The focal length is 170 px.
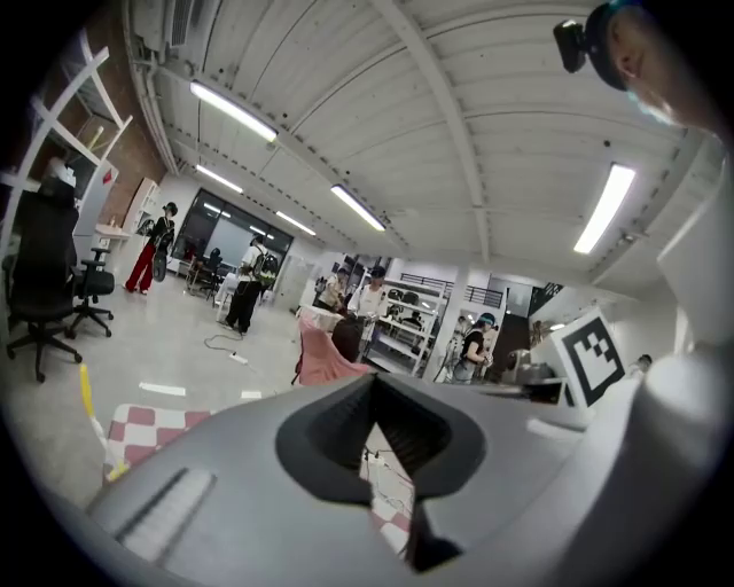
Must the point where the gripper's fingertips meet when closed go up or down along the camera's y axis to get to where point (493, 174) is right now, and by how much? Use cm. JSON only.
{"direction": "up", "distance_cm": 132.4}

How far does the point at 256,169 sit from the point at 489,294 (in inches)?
269.78

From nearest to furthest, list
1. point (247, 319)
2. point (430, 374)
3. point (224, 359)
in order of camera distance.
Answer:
point (224, 359) → point (247, 319) → point (430, 374)

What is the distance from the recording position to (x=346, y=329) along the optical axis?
5.437 feet

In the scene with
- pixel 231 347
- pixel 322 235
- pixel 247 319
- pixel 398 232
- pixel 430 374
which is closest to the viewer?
pixel 231 347

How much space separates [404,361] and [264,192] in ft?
16.12

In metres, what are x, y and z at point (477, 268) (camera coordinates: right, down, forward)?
(2.180, -0.446, 3.156)

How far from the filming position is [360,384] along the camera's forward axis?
9.0cm

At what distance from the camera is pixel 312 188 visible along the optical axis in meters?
3.05

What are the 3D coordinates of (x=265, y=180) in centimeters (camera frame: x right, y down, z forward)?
(-232.2, -246.2, 311.7)

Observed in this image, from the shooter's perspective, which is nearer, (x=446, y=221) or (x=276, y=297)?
(x=446, y=221)

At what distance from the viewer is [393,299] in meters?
3.47

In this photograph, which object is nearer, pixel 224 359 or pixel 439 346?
pixel 224 359

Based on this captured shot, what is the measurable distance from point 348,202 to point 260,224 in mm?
3610

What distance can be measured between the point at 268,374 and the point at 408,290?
2856 mm

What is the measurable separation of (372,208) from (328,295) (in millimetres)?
1905

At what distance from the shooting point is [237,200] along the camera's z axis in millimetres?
3793

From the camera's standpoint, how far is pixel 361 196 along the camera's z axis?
283.6 cm

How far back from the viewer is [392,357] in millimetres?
3603

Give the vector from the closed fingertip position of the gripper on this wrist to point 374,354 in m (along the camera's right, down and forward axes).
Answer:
(0.090, 1.320, 3.454)

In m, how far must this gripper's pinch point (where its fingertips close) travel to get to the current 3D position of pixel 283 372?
2.33

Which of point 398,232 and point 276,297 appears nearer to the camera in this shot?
point 398,232

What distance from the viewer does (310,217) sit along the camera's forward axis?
4.27 m

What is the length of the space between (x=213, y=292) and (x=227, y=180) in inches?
104.34

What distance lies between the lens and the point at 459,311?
319.2 centimetres

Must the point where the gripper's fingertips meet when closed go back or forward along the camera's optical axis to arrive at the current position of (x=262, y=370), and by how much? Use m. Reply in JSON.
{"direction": "forward", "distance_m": 1.624}

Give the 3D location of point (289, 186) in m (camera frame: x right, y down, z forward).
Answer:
(-1.702, -2.223, 3.145)
